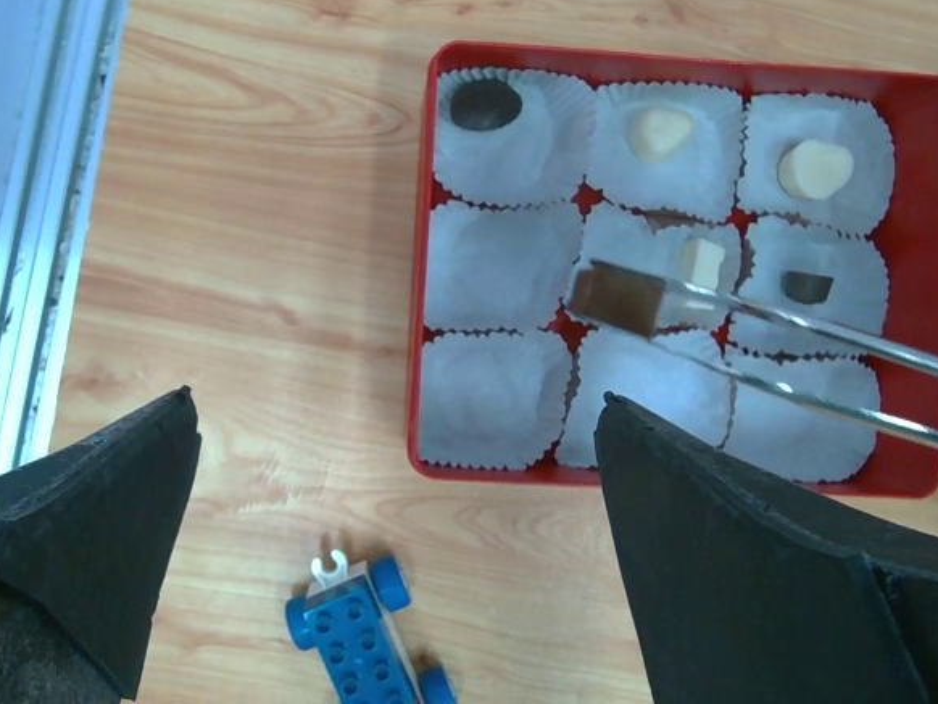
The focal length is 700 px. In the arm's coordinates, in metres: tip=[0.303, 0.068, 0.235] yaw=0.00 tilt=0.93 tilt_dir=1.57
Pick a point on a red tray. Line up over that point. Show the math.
Red tray: at (919, 103)
Spot straight below the gripper: (391, 372)
Offset right in the image ~ 0.258 m
Offset up in the image ~ 0.137 m
Image right, in the arm's axes = (cos(yaw), sin(yaw)) = (cos(0.00), sin(0.00)) = (1.000, 0.000)
Image up, in the arm's axes = (-sin(yaw), cos(yaw)) = (0.000, 1.000)
Move = offset right * image right + offset up * image up = 0.258 * (1.000, 0.000) + 0.137 * (0.000, 1.000) = (0.258, 0.137) m
Goal = tip + move = (0.303, 0.068) + (0.258, 0.137) = (0.561, 0.205) m
Length of the move = sqrt(0.258**2 + 0.137**2) = 0.292 m
Lined up already (within 0.02 m)? 0.292 >= 0.02, so no
